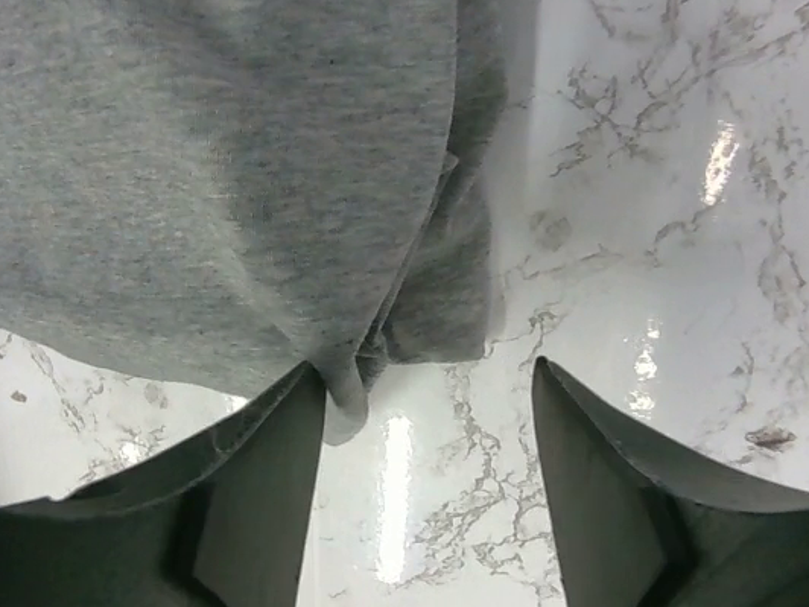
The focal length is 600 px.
**Question:** How far must the arm move sideways so the gripper is aligned with the grey t-shirt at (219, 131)?
(A) 0.046 m left (B) 0.046 m right
**Answer:** (A)

**Question:** Along the approach direction, how far must the gripper still advance to reach the grey t-shirt?
(A) 0.033 m (B) 0.015 m (C) 0.010 m (D) 0.022 m
**Answer:** (A)

